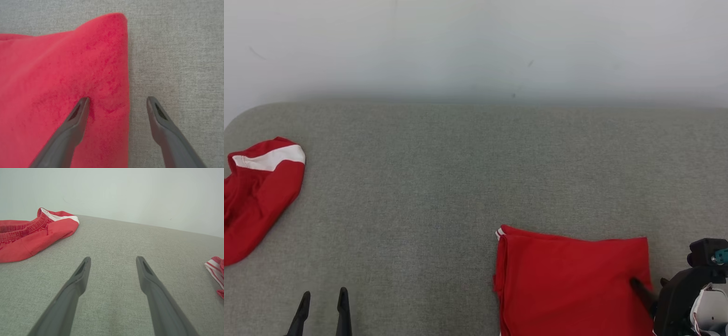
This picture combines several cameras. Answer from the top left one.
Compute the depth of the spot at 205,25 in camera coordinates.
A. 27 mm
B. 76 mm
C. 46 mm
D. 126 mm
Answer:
D
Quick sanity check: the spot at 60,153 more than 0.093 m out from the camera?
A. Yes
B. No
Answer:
B
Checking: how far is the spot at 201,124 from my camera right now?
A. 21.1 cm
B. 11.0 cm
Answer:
B
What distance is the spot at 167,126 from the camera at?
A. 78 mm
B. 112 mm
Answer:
A
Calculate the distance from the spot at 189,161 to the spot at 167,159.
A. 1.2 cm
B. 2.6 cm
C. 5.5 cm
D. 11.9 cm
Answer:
A
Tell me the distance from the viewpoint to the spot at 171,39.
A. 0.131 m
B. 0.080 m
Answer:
A
